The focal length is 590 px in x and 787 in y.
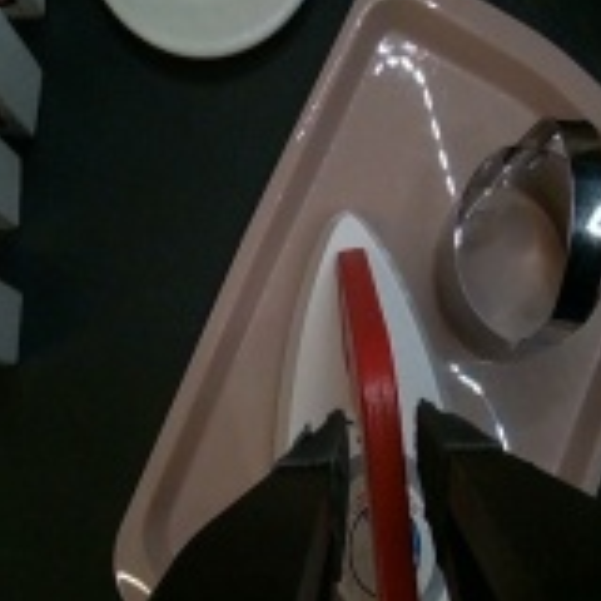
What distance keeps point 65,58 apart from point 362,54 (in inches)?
4.91

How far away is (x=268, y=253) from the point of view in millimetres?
240

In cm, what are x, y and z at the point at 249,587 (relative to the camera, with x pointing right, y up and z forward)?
(-0.7, -2.8, 7.5)

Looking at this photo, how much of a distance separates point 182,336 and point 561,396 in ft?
0.512

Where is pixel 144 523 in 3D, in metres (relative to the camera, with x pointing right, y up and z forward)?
(-0.058, -0.063, 0.222)

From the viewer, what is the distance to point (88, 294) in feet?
0.809

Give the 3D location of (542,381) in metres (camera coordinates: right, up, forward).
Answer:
(0.100, -0.025, 0.234)

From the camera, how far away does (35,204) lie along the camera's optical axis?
0.830 feet

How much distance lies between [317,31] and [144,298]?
0.113 meters

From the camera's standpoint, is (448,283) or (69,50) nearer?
(448,283)

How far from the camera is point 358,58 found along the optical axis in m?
0.252

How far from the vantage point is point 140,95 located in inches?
10.24

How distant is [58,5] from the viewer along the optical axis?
26.8 cm

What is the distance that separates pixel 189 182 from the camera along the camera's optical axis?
0.831 feet

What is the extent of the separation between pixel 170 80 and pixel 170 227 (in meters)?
0.048

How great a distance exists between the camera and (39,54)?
264 mm

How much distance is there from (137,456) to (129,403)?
0.016 meters

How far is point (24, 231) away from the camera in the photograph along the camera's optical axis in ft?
0.825
